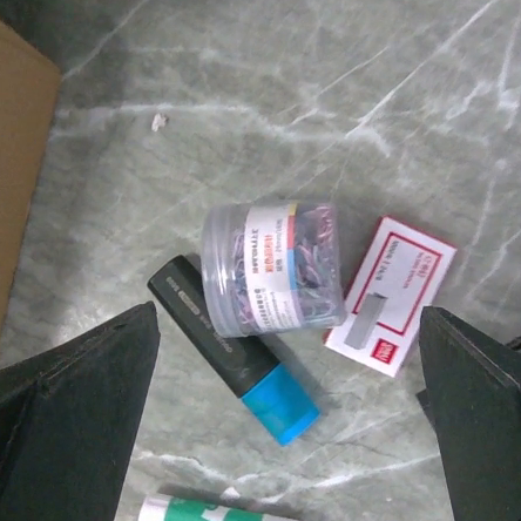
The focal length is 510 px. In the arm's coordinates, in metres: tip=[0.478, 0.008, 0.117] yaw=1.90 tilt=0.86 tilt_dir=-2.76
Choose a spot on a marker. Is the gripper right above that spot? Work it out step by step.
Marker: pixel (242, 359)
Spot straight below the gripper: (303, 299)
Error right in the image ≈ -0.033 m
Error up in the image ≈ -0.033 m
Image right, in the arm's axes = (cos(yaw), sin(yaw)) = (cos(1.90), sin(1.90)) = (-0.323, 0.946)
Image up, in the arm's axes = (-sin(yaw), cos(yaw)) = (-0.946, -0.323)
Move = error right × image right + error up × image up = -0.033 × (-0.323, 0.946) + (-0.033) × (-0.946, -0.323) = (0.042, -0.021) m
New position = tip + move = (0.478, 0.008) + (0.042, -0.021) = (0.520, -0.013) m
Length of the move = √(0.042² + (-0.021)²) = 0.047 m
Lined up (within 0.02 m)? 0.047 ≥ 0.02, so no
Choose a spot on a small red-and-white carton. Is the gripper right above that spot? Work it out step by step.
Small red-and-white carton: pixel (407, 257)
Spot straight below the gripper: (303, 299)
Error right in the image ≈ 0.046 m
Error up in the image ≈ 0.016 m
Image right, in the arm's axes = (cos(yaw), sin(yaw)) = (cos(1.90), sin(1.90)) = (-0.323, 0.946)
Image up, in the arm's axes = (-sin(yaw), cos(yaw)) = (-0.946, -0.323)
Move = error right × image right + error up × image up = 0.046 × (-0.323, 0.946) + 0.016 × (-0.946, -0.323) = (-0.030, 0.038) m
New position = tip + move = (0.478, 0.008) + (-0.030, 0.038) = (0.448, 0.046) m
Length of the move = √((-0.030)² + 0.038²) = 0.048 m
Lined up (within 0.02 m)? 0.048 ≥ 0.02, so no
